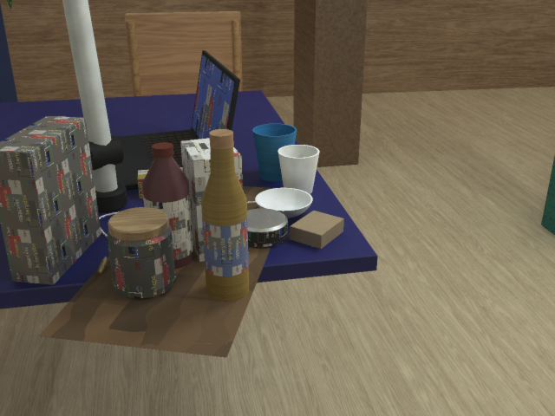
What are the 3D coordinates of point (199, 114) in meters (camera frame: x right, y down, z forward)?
(-0.181, -0.218, 1.440)

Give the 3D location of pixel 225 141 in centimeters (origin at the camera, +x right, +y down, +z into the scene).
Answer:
(-6.5, -8.2, 76.3)

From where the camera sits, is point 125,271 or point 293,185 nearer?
point 125,271

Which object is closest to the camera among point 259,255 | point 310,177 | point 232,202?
point 232,202

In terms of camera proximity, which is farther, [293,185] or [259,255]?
[293,185]

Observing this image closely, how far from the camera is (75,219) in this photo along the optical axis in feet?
3.061

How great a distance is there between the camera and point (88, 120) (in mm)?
1053

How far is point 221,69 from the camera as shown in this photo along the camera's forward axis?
1.284 metres

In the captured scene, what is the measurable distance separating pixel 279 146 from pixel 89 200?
389 millimetres

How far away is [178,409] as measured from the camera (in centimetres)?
159.2

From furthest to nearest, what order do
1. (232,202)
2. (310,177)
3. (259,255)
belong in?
(310,177), (259,255), (232,202)

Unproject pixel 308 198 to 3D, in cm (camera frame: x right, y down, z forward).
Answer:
(5.5, -1.8, 110.6)

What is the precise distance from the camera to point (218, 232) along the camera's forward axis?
2.617 feet

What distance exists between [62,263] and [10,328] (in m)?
1.176

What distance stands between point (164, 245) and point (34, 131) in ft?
0.849

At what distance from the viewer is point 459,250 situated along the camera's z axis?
7.789 feet

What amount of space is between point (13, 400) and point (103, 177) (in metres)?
0.866

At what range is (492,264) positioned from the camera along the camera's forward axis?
2270mm

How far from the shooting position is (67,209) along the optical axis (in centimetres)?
90.7

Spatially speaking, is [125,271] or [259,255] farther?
[259,255]

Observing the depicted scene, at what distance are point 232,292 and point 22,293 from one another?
0.304 meters

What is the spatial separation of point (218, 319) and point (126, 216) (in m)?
0.191

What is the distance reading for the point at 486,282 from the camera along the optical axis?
7.084 ft
